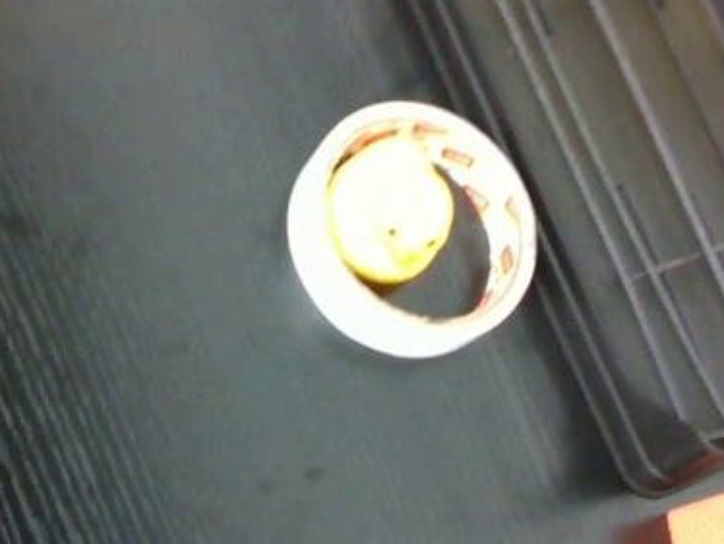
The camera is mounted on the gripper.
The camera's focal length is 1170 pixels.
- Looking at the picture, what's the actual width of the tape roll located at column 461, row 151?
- 9.1 centimetres
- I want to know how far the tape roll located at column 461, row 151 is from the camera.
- 45.0 centimetres
